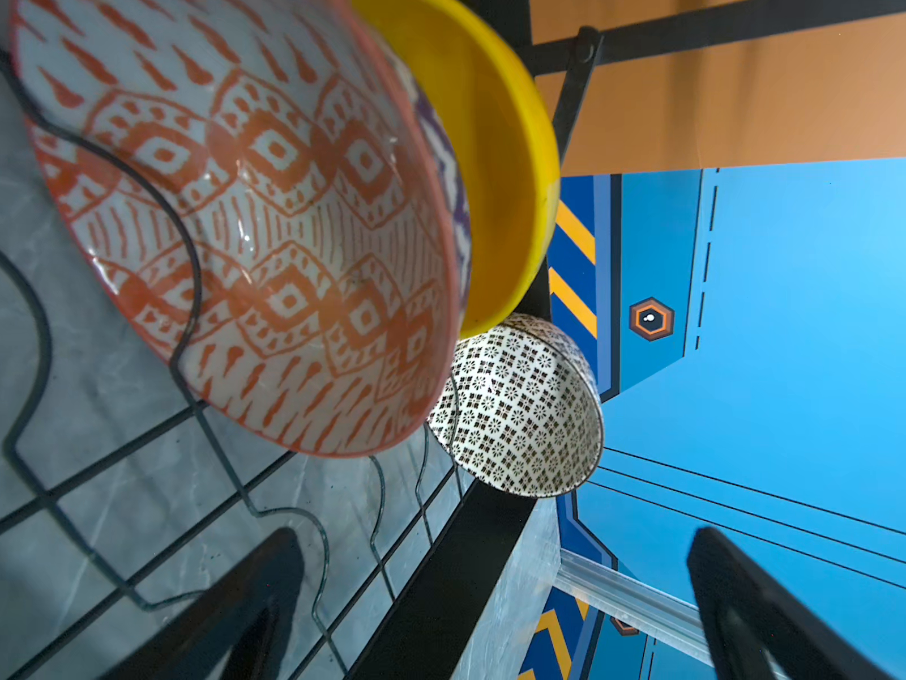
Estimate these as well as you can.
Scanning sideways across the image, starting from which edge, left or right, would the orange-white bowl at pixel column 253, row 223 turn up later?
Right

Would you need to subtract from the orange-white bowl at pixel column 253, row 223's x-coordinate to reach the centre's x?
No

